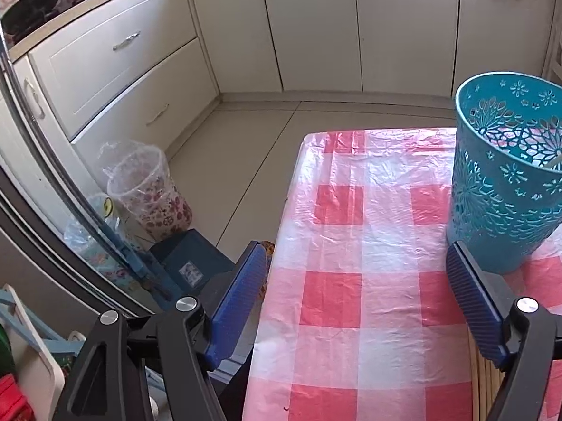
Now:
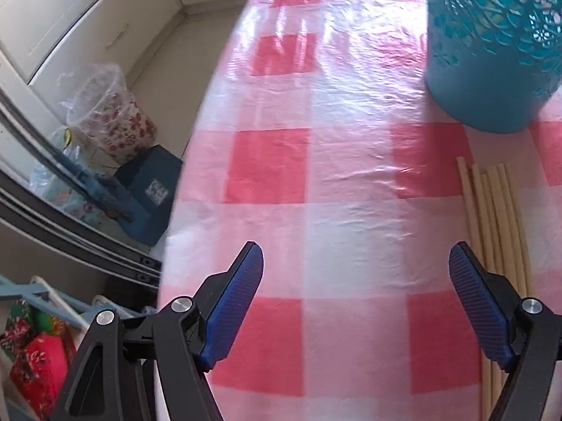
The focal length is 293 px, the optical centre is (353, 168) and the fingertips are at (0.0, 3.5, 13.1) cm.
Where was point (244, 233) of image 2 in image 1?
[316, 346]
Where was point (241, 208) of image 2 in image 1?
[313, 329]
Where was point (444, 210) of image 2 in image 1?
[452, 333]
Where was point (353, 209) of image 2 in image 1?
[392, 333]
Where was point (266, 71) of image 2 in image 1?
[325, 221]
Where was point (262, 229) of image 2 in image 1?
[329, 344]
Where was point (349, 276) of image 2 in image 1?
[388, 375]
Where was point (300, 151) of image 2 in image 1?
[356, 291]
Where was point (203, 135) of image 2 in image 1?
[280, 272]
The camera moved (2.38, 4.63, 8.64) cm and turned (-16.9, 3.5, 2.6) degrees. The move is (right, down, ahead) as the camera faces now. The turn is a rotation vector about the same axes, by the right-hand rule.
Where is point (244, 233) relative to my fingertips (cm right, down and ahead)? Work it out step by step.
Same point in image 1: (316, 346)
Lens distortion: significant, but it mostly cancels in the depth
With the camera's turn undone = (316, 346) rotated by (16.9, -3.5, -2.6) degrees = (308, 246)
Parallax in x = 308 - 244 = 64 px
Pixels from centre = 308 - 353 = -45 px
Depth = (focal length * move right - pixels from centre * move ahead) / parallax = (293 * 2.38 - (-45) * 8.64) / 64 = (697.34 - (-388.8)) / 64 = 1086.14 / 64 = 17.0 cm
Right of the camera: about -6.8 cm
Down from the camera: about 4.0 cm
Offset = (right, down, depth) - fingertips = (-6.8, 4.0, 17.0) - (0.0, 3.5, 13.1) = (-6.8, 0.5, 3.9) cm
Would the fingertips close on that exact spot? no
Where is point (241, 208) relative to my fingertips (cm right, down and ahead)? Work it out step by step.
Same point in image 1: (313, 329)
Lens distortion: significant, but it mostly cancels in the depth
With the camera's turn undone = (313, 329) rotated by (16.9, -3.5, -2.6) degrees = (305, 232)
Parallax in x = 305 - 241 = 64 px
Pixels from centre = 305 - 353 = -48 px
Depth = (focal length * move right - pixels from centre * move ahead) / parallax = (293 * 2.38 - (-48) * 8.64) / 64 = (697.34 - (-414.72)) / 64 = 1112.06 / 64 = 17.4 cm
Right of the camera: about -7.1 cm
Down from the camera: about 2.5 cm
Offset = (right, down, depth) - fingertips = (-7.1, 2.5, 17.4) - (0.0, 3.5, 13.1) = (-7.1, -1.0, 4.3) cm
Would the fingertips close on that exact spot? no
